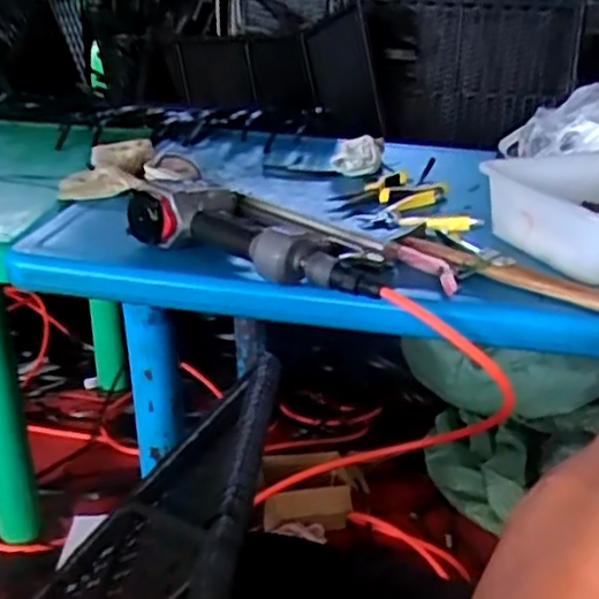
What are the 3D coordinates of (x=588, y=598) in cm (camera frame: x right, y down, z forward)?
(11.0, 11.4, 28.6)

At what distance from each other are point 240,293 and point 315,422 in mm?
654

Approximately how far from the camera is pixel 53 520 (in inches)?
45.15

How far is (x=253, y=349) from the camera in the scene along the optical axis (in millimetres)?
1303

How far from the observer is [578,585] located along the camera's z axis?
288 millimetres

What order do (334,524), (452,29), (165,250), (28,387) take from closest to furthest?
1. (165,250)
2. (334,524)
3. (28,387)
4. (452,29)

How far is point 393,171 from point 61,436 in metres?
0.741

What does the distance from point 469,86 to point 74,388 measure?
1719mm

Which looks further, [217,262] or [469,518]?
[469,518]

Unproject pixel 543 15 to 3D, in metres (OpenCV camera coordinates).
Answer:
(0.841, -0.979, 2.645)

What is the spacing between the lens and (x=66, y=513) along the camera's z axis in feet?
3.865

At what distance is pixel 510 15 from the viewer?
2541 mm

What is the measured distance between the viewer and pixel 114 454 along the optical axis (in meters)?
1.282

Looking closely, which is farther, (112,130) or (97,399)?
(97,399)

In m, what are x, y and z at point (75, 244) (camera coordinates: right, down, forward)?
(-0.234, -0.057, 0.796)

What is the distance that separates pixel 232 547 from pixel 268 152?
0.838 meters

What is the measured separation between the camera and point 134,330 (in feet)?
2.728

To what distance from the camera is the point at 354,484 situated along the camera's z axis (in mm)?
1113

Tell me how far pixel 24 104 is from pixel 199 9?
112.4 cm

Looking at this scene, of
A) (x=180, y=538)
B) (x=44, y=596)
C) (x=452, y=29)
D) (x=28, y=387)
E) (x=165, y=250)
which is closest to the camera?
(x=180, y=538)

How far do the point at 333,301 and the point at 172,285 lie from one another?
0.157 meters

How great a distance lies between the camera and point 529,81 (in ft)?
8.656

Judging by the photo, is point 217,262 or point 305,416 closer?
point 217,262
